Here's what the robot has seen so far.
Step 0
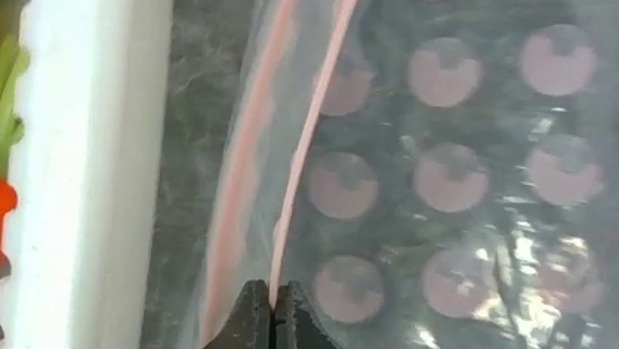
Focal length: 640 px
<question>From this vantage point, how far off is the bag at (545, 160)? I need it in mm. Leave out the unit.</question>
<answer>247</answer>
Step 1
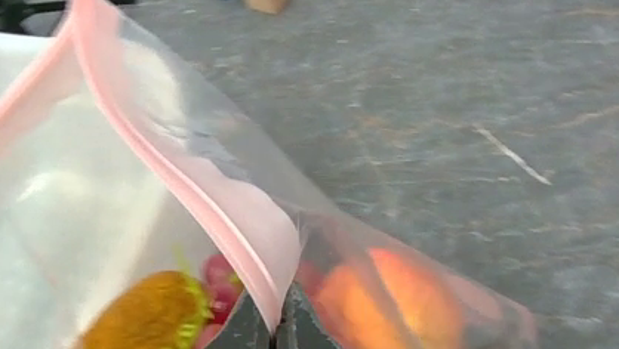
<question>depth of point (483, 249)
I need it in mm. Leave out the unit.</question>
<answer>408</answer>
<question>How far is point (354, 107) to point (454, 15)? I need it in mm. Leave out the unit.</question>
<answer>112</answer>
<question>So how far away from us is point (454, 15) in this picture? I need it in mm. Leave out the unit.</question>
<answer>522</answer>
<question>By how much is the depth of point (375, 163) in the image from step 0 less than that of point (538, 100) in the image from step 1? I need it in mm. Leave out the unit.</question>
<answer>209</answer>
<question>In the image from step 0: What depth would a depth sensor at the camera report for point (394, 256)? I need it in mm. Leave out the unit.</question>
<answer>249</answer>
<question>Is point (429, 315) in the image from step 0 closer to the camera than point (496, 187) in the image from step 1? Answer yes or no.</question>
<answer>Yes</answer>
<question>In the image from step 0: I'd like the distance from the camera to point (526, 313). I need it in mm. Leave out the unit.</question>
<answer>246</answer>
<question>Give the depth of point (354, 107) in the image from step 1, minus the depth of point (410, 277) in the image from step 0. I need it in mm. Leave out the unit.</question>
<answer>247</answer>
